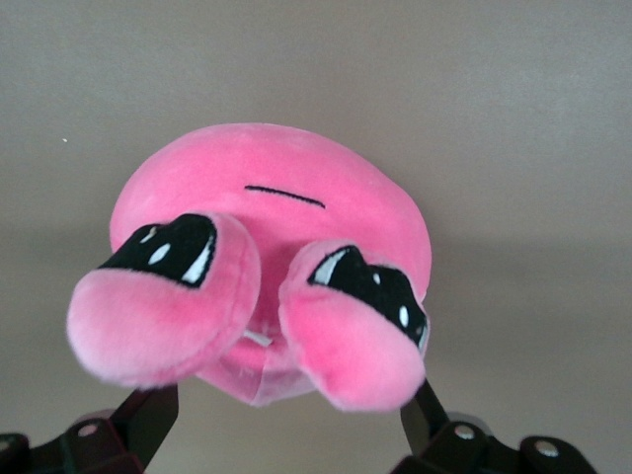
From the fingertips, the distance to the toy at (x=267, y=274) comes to 53 mm.
